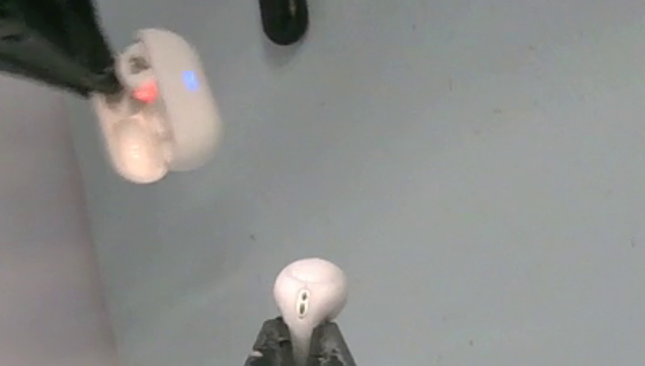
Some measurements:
Relative to the camera, is pixel column 52, row 353 farther off than pixel column 421, row 145? Yes or no?
=> yes
Relative to the camera, is pixel column 131, row 18 farther off than pixel column 436, row 144? Yes or no?
=> yes
Relative to the camera, is pixel column 520, row 195 farther off than pixel column 370, row 342? Yes or no?
=> no
Does pixel column 476, row 149 fall at a range of less than 0.2 meters from the camera? Yes or no?
=> no
